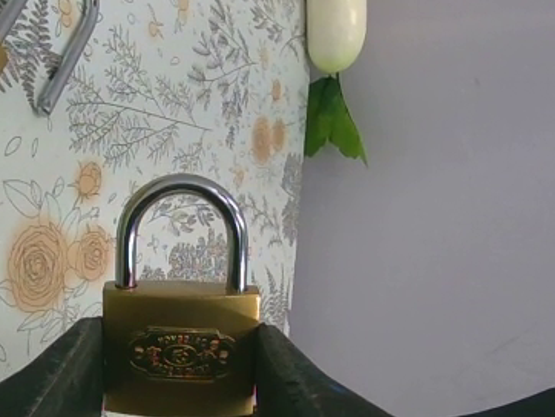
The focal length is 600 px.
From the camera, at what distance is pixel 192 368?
132 mm

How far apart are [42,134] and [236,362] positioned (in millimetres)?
182

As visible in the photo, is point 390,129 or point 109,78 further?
point 390,129

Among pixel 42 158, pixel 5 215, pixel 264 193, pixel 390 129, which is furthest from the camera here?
pixel 390 129

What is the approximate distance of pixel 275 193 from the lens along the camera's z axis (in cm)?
55.2

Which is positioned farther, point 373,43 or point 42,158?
point 373,43

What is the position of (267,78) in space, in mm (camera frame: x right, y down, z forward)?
(-10, -108, 523)

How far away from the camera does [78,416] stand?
82mm

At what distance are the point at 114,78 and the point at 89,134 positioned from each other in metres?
0.038

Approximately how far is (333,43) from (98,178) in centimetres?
34.7

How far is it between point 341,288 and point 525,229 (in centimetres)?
17.5

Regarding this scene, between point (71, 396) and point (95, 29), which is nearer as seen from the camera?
point (71, 396)

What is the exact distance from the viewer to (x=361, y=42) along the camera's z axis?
23.90 inches

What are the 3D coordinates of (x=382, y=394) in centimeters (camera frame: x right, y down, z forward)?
(10.4, 18.6, 60.6)

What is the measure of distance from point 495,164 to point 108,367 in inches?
20.82

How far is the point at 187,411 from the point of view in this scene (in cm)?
13.3

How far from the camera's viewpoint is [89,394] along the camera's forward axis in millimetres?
91

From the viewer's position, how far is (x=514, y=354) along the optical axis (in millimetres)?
573

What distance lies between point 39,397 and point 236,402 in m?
0.030

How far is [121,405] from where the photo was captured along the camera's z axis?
8.8 cm

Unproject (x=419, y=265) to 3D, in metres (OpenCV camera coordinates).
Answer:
(0.135, 0.057, 0.607)

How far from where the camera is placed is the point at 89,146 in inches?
11.86

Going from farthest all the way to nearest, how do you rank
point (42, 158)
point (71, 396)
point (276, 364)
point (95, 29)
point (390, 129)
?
point (390, 129) → point (95, 29) → point (42, 158) → point (276, 364) → point (71, 396)
